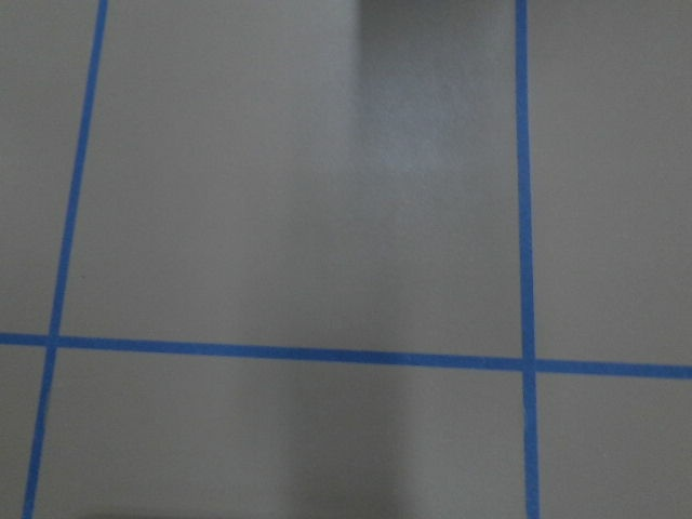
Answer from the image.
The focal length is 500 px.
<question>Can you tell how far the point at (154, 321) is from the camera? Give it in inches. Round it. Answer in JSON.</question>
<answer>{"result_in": 17}</answer>
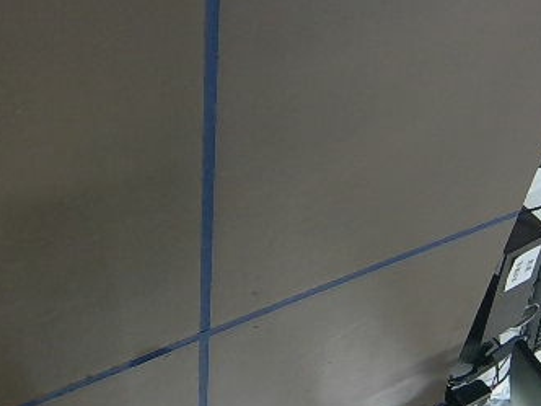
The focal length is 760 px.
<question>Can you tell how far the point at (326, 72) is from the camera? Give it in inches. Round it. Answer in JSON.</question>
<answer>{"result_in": 22}</answer>
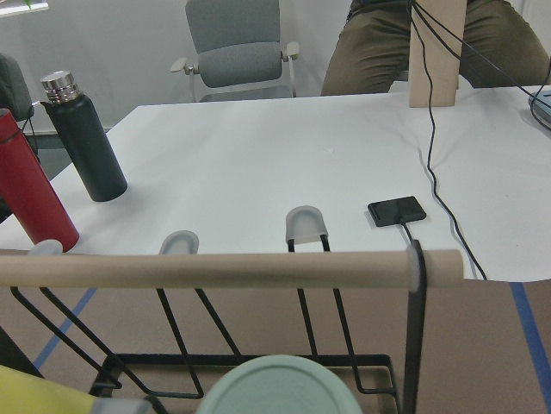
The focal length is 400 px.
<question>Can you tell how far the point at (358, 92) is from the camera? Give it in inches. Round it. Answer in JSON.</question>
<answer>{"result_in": 42}</answer>
